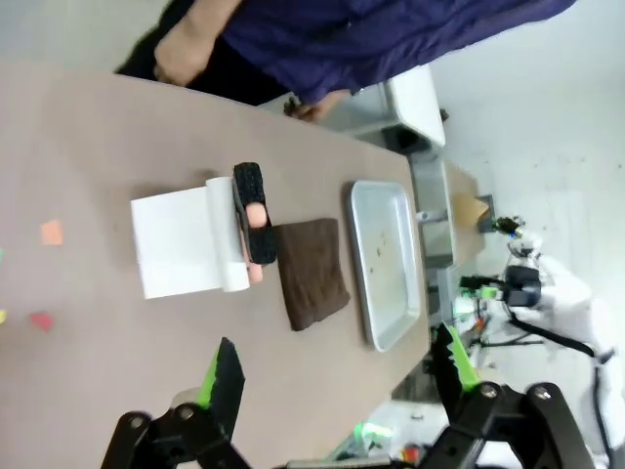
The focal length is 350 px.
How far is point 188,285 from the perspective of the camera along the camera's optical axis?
334mm

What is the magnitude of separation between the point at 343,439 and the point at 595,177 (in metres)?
3.757

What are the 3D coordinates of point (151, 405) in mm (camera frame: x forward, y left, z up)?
(320, 176, -161)

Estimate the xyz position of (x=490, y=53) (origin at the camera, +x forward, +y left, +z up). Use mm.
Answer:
(2574, -1549, 1805)

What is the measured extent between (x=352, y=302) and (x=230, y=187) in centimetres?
41.0

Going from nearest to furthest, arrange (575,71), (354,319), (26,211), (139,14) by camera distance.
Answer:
(26,211) → (354,319) → (139,14) → (575,71)

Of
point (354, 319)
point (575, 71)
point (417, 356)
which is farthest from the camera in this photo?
point (575, 71)

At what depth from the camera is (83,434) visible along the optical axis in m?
0.251

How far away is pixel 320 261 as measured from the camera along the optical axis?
59.1 cm

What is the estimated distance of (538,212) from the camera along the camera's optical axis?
3.299 meters

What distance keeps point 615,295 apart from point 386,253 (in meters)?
3.519

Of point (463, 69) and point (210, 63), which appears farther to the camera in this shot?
point (463, 69)

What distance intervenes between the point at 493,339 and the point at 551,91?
9.031 feet

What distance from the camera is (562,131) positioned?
298.7 centimetres

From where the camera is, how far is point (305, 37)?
46.8cm

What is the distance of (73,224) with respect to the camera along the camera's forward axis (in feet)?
0.902

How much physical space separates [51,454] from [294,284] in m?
0.395

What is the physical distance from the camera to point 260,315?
1.538 ft

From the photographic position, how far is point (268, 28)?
454 mm

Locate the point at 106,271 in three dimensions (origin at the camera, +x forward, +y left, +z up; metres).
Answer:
(0.301, 0.206, -0.017)

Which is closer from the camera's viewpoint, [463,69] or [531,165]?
[463,69]

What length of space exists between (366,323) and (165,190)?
480 mm
